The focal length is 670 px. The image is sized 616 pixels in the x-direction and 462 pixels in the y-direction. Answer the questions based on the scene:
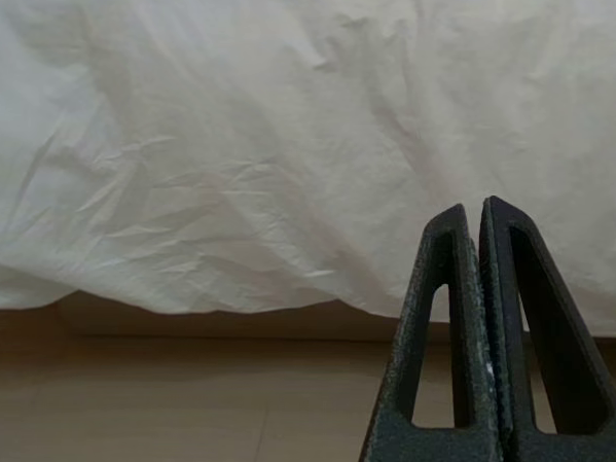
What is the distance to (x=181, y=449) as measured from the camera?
900 millimetres

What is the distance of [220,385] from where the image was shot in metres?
0.974

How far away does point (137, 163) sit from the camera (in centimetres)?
71.7

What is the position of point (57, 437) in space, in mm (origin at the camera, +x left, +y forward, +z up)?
(327, 942, -275)

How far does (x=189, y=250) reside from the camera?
75.5 cm

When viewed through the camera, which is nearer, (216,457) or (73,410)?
(216,457)

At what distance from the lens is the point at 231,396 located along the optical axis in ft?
3.131

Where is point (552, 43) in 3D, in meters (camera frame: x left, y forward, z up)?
(-0.231, 0.611, 0.178)

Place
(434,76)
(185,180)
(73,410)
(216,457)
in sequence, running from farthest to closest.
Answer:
(73,410) → (216,457) → (185,180) → (434,76)

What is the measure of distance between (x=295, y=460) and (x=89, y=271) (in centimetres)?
34.3

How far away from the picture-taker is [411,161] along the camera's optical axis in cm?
66.6

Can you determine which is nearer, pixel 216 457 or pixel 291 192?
pixel 291 192

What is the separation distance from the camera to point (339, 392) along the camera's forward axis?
3.057ft

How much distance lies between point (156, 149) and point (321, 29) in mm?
203

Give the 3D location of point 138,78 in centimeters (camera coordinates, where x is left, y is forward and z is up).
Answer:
(15.9, 68.6, 14.6)

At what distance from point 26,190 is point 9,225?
0.040 m

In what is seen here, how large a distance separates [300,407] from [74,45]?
520mm

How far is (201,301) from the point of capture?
79.0 centimetres

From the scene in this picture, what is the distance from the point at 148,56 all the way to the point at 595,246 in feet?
1.565

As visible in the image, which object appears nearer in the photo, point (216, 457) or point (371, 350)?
point (216, 457)

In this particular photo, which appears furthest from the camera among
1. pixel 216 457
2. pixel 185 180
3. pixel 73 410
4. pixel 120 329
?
pixel 120 329

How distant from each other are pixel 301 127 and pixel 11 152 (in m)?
0.288

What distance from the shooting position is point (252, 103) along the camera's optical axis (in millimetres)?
667
